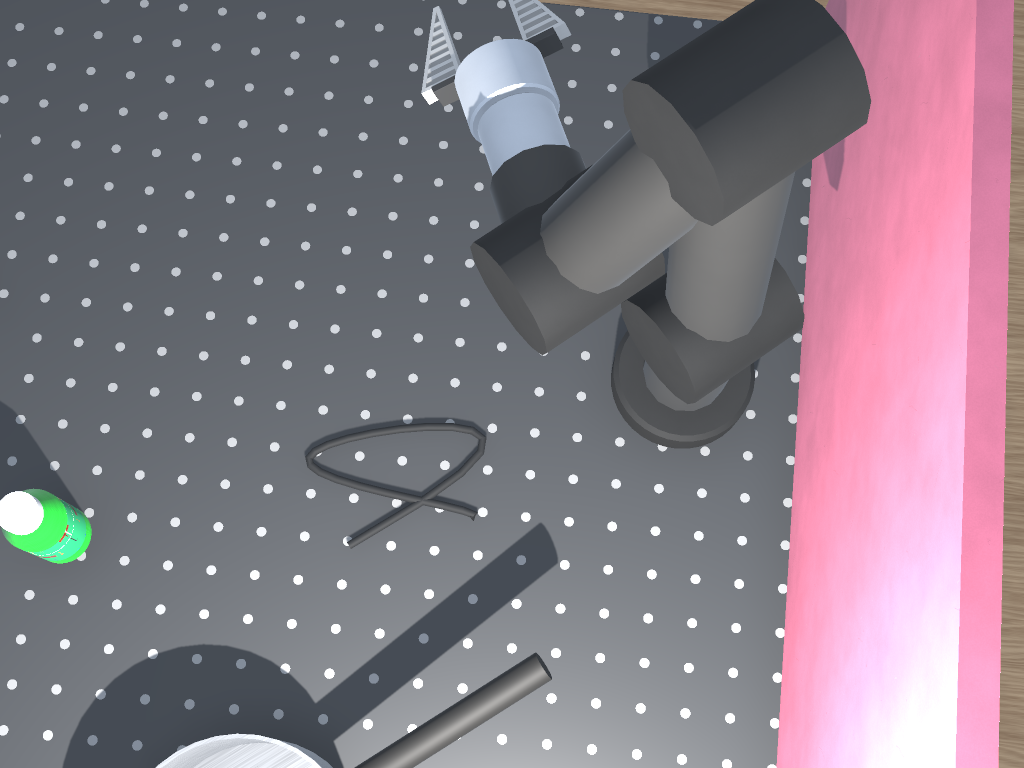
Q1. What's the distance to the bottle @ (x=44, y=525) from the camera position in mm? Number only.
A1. 1033

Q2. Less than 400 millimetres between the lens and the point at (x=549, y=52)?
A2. No.

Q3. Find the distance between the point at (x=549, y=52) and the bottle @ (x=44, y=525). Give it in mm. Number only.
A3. 501

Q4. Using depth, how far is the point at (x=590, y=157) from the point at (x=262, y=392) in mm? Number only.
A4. 342

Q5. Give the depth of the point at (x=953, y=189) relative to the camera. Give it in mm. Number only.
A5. 765

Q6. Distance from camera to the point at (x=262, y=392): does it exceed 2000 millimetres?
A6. No.

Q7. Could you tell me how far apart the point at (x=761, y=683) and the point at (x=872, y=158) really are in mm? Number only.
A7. 411

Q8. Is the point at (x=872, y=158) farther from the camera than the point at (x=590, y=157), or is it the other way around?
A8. point at (x=590, y=157)

